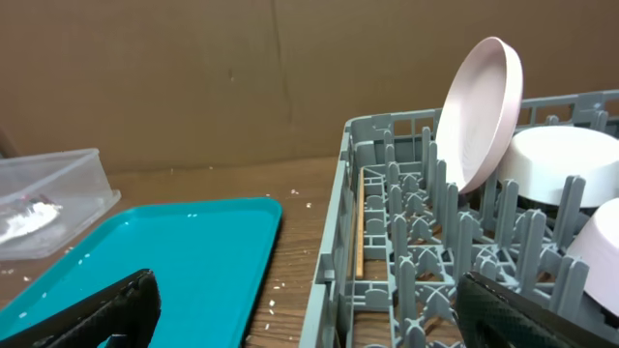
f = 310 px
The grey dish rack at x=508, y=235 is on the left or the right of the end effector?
right

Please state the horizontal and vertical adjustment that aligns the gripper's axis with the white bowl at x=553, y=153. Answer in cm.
25.2 centimeters to the right, 4.3 centimeters down

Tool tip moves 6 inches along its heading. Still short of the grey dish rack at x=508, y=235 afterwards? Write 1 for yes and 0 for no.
1

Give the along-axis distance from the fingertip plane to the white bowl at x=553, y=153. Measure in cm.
~22.9 centimeters

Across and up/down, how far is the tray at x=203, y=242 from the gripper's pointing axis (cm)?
14.6 centimeters to the left, 19.9 centimeters down

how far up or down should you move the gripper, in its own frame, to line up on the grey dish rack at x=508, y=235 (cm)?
11.6 centimeters down

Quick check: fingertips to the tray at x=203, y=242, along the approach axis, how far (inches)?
~11.2 inches

